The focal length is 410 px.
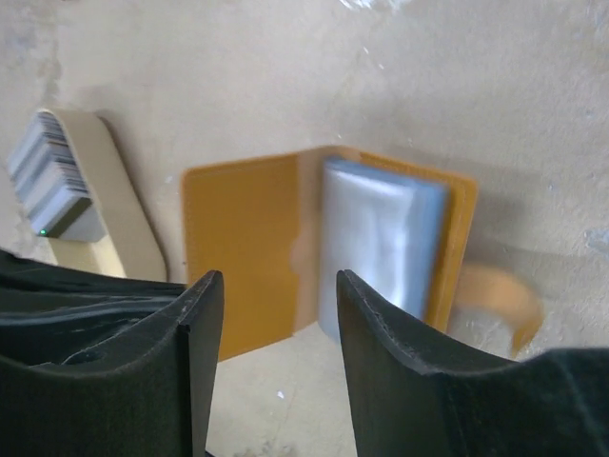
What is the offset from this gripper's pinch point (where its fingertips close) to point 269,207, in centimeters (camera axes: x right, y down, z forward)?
(-0.7, -2.7, 3.8)

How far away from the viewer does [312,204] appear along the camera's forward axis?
0.661ft

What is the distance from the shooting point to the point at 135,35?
1.026ft

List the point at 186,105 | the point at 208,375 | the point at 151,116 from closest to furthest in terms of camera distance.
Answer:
the point at 208,375, the point at 186,105, the point at 151,116

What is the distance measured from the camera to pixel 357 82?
224mm

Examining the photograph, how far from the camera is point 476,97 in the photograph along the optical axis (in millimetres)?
194

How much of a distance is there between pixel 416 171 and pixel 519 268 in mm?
71

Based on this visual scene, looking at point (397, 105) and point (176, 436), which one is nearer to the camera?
point (176, 436)

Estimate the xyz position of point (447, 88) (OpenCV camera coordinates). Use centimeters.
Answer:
(6.8, -6.7, 20.0)

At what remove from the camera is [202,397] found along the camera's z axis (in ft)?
0.350

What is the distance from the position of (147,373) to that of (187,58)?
0.886 ft

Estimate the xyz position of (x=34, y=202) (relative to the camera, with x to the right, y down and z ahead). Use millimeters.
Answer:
(-227, -22, 334)

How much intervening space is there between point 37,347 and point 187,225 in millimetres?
73

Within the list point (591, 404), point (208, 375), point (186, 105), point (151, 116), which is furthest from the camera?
point (151, 116)

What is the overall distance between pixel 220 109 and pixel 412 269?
175 mm

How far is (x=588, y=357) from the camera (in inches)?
1.38

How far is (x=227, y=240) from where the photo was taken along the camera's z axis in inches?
7.11

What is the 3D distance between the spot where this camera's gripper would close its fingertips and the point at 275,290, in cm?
6.1

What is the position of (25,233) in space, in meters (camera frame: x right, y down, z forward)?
(-0.343, 0.006, 0.486)

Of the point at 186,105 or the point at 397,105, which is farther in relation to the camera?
the point at 186,105

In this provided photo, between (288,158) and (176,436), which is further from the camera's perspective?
(288,158)

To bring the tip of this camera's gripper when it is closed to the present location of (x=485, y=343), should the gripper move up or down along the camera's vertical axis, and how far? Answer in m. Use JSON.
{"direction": "down", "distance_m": 0.041}

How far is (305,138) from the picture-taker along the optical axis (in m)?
0.248

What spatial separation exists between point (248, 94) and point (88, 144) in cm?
14.9

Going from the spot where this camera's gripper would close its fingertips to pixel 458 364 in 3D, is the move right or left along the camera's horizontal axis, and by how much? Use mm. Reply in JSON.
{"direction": "right", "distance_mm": 34}

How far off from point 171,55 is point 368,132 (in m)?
0.165

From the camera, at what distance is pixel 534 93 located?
7.17 inches
